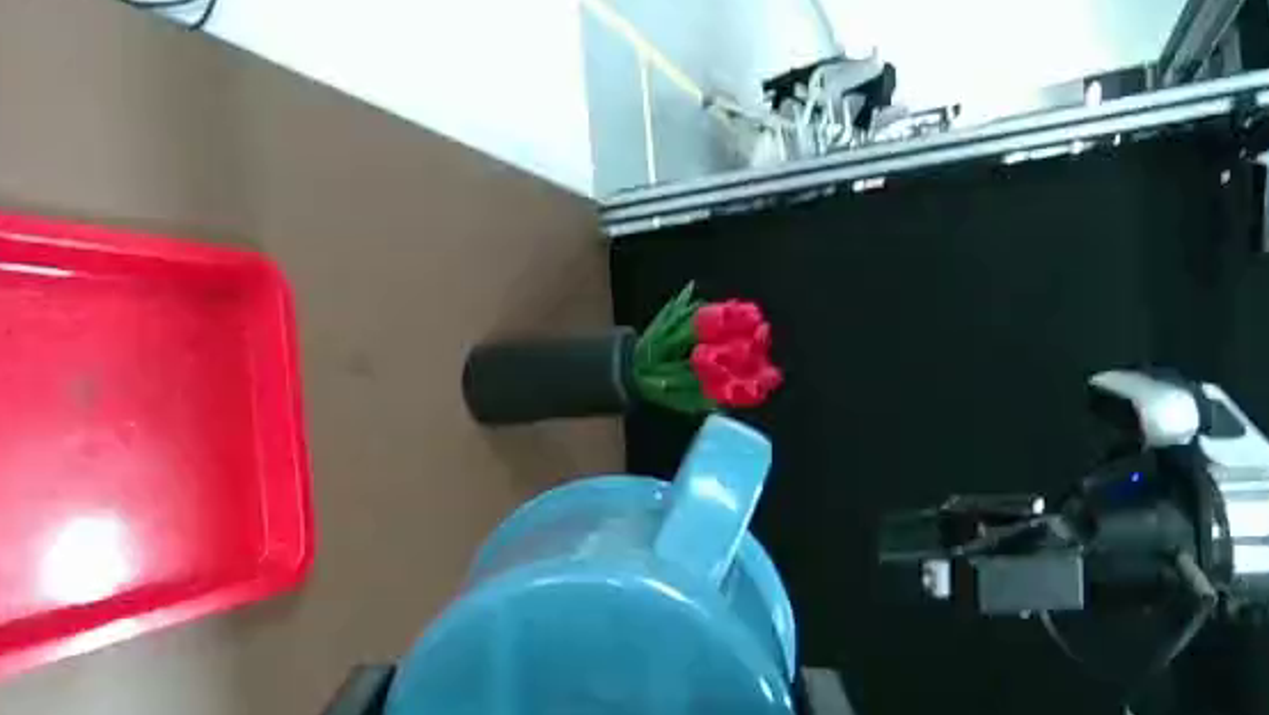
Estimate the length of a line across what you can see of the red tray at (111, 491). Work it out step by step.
Real size ≈ 26.3 cm
Edges: (112, 230), (112, 640)
Apparent size = 640 - 230 = 410 px
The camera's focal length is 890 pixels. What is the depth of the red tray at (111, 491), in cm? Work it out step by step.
Depth = focal length × real size / apparent size = 890 × 26.3 / 410 = 57.1 cm
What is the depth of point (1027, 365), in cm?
115.0
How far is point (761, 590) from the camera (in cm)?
15.8
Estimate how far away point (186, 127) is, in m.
0.671
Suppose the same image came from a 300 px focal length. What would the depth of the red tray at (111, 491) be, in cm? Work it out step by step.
Depth = focal length × real size / apparent size = 300 × 26.3 / 410 = 19.2 cm
